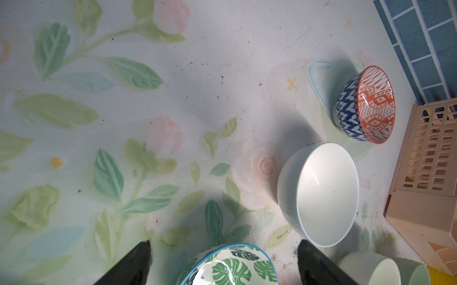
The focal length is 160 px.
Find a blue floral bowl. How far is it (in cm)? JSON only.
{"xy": [238, 263], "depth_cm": 19.7}
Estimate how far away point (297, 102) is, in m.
0.263
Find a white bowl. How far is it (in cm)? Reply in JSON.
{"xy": [318, 180], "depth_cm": 25.1}
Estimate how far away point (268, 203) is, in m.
0.236
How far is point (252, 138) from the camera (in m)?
0.225
